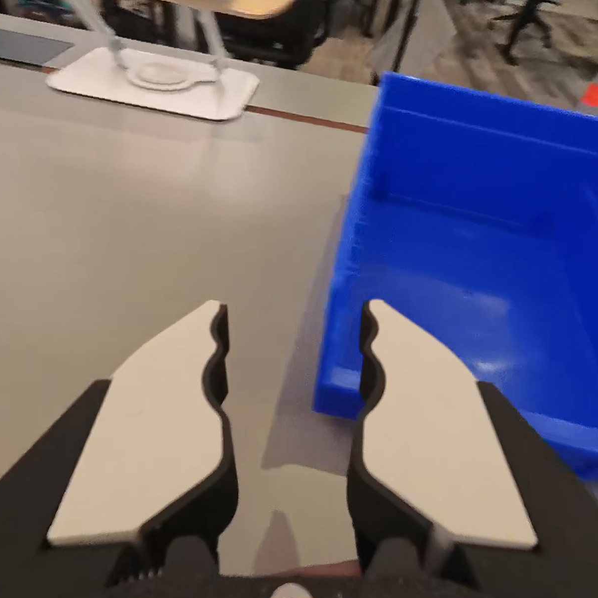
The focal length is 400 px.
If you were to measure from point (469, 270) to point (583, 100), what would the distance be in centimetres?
167.6

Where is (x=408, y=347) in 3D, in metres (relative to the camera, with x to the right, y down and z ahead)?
(0.028, 0.013, 0.102)

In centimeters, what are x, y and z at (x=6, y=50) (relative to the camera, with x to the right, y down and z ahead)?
(-38.0, -31.6, 55.0)

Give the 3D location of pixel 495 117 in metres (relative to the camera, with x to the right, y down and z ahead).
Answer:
(0.173, -0.155, 0.370)

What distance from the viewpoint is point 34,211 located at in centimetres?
32.8

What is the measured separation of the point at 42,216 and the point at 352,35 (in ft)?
13.278

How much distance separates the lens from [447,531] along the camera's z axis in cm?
5.9

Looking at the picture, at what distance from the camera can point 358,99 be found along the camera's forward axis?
0.599 m

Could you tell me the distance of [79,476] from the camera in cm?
6.7

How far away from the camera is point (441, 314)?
1.003ft

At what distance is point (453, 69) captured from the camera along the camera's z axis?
3371 mm

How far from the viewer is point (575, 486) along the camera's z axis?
0.066 m

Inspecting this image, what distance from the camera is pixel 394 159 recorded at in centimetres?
39.9

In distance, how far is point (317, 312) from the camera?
11.45 inches
